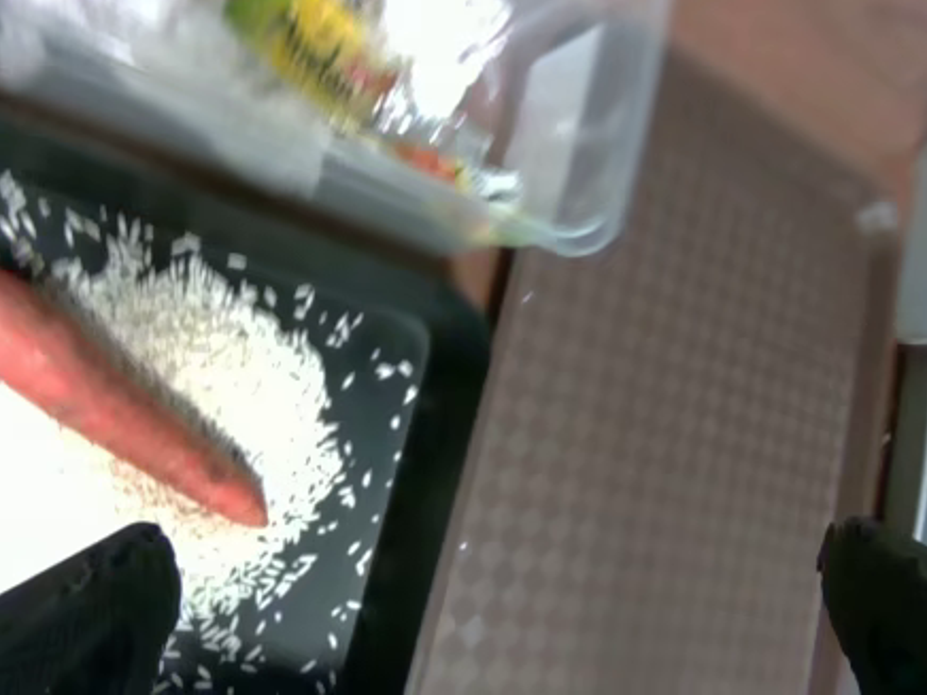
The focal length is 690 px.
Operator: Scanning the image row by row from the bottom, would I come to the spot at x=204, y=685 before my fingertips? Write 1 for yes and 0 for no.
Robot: 1.
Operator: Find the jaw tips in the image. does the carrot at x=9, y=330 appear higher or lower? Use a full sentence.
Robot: The carrot at x=9, y=330 is higher in the image.
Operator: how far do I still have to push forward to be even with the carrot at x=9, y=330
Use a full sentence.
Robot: The axial distance from the jaws to the carrot at x=9, y=330 is 116 mm.
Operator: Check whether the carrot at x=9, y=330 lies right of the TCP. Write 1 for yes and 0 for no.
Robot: 0
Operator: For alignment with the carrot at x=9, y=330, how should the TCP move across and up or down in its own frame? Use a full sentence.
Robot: The in-plane displacement from the gripper axis to the carrot at x=9, y=330 amounts to 149 mm left and 25 mm down.
